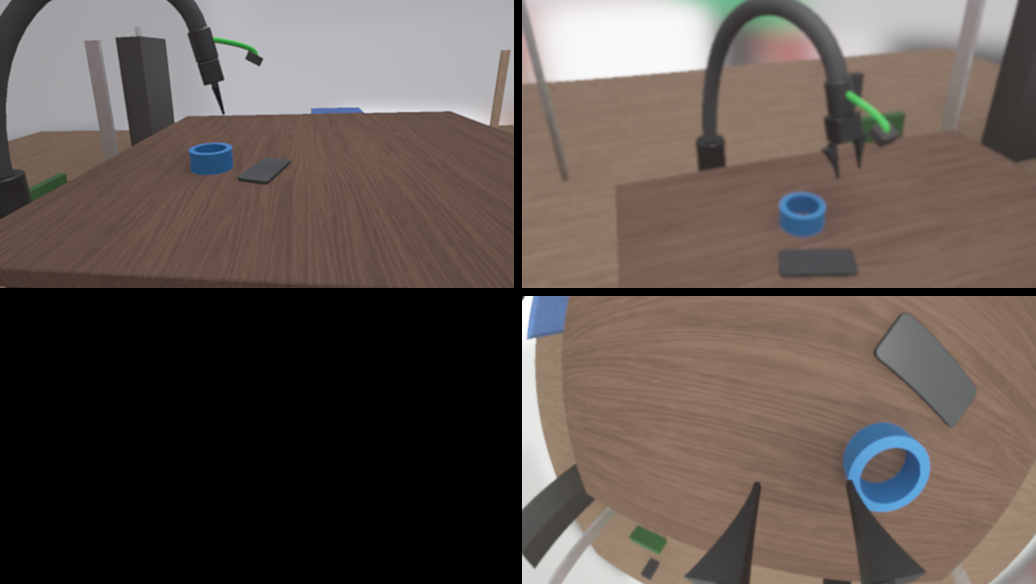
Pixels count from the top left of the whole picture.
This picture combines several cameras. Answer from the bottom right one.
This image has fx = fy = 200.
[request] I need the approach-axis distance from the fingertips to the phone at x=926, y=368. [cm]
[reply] Close to 11.7cm.
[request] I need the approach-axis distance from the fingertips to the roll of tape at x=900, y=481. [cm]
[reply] Close to 7.4cm.
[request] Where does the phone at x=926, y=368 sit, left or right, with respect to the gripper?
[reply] Right, I think.
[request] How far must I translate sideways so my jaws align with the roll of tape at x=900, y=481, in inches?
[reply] That's 5.2in to the right.
